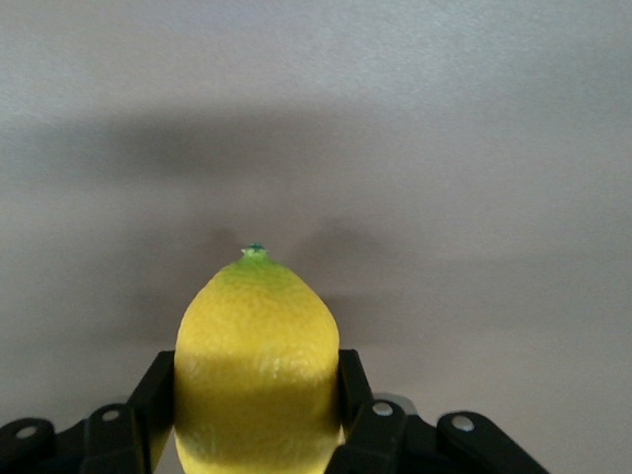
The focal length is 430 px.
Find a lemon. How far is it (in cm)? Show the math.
Location: (257, 339)
Opposite edges: (175, 359), (337, 359)
Size in the image = 337 − 175 = 162 px
Real size ≈ 5.2 cm
Distance from the camera = focal length × real size / size in the image = 430 × 5.2 / 162 = 13.8 cm
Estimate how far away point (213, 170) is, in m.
0.180
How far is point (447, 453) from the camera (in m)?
0.101
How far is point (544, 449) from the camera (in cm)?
21.3
